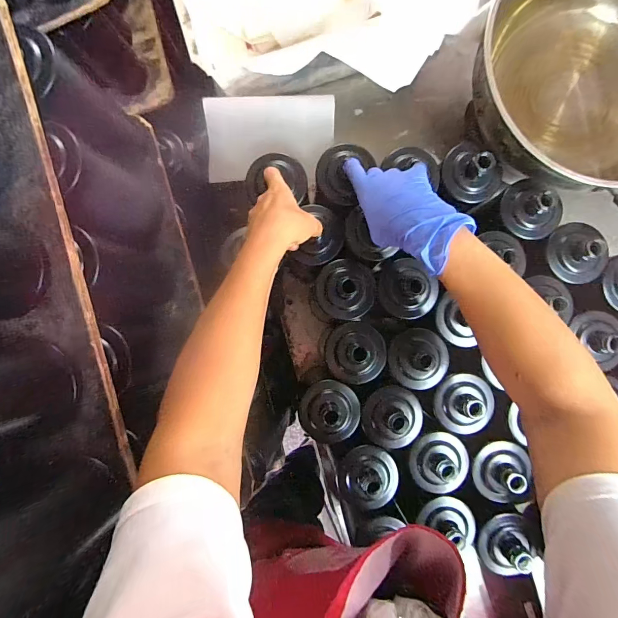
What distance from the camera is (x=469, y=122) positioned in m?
0.561

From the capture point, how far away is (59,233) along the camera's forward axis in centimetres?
28.7

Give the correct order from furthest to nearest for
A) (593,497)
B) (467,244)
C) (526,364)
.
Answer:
(467,244), (526,364), (593,497)

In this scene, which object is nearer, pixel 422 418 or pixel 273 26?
pixel 422 418

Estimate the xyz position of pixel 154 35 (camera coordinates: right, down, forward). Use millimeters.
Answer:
(-317, -561, 719)

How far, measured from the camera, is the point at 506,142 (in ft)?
1.503

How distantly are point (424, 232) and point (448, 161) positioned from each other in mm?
198

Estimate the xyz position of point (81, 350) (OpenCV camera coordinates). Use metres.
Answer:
(-0.188, 0.035, 0.289)

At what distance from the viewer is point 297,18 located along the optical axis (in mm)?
540

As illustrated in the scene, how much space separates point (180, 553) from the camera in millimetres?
193

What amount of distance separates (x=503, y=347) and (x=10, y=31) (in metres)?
0.489

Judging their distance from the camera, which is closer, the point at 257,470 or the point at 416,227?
the point at 416,227

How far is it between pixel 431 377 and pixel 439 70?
1.754ft

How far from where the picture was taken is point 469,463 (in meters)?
0.447

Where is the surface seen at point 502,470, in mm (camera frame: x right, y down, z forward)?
(244, 204, 442)

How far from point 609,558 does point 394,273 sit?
32.7 centimetres

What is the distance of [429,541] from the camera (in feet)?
0.900

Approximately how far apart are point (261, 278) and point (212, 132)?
0.399 meters

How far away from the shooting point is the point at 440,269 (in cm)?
30.9

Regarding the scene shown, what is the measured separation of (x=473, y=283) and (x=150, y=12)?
2.818 feet

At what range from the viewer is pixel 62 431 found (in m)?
0.271

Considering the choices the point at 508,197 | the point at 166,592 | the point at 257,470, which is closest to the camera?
the point at 166,592

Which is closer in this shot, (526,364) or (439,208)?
(526,364)
